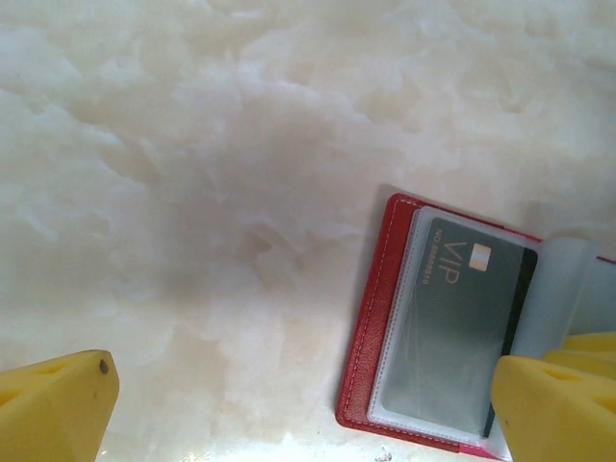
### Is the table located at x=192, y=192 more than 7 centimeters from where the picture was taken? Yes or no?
Yes

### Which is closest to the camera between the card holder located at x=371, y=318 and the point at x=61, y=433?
The point at x=61, y=433, it seems.

